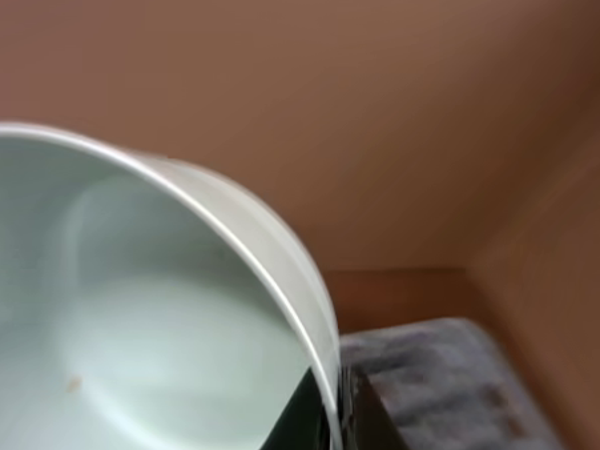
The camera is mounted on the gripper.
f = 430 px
**Does the photo show a mint green bowl?**
yes

